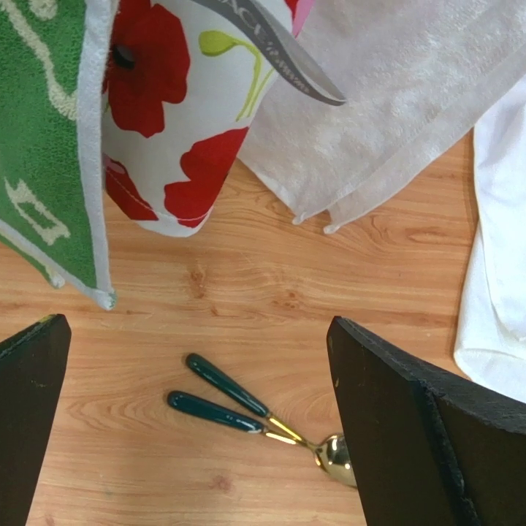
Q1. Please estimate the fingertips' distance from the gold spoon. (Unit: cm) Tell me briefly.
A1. Something like 31.1 centimetres.

